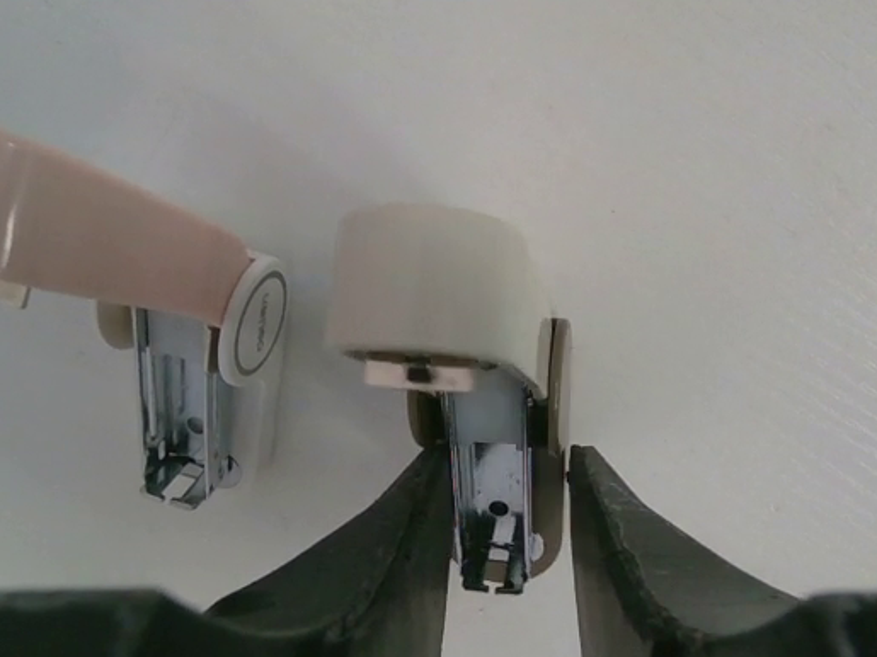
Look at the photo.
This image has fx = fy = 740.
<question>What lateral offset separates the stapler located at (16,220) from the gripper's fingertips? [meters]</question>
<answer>0.054 m to the left</answer>
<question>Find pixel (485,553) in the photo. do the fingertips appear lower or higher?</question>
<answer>Higher</answer>
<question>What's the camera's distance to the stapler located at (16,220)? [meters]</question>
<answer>About 0.080 m</answer>
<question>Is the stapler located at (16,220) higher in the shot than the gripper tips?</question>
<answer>Yes</answer>
